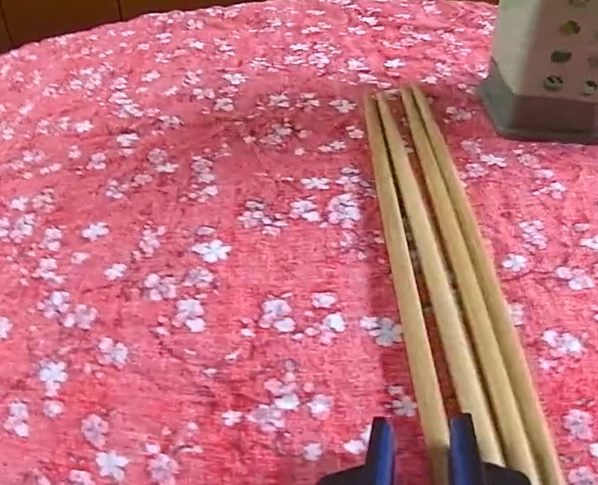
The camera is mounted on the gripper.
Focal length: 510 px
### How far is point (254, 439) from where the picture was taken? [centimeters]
13.4 cm

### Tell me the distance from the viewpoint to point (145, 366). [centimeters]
15.3 cm

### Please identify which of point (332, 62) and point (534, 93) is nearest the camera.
point (534, 93)

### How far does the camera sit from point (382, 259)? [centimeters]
17.5 cm

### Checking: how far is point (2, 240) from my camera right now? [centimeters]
20.5 cm

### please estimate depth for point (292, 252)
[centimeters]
18.1 cm

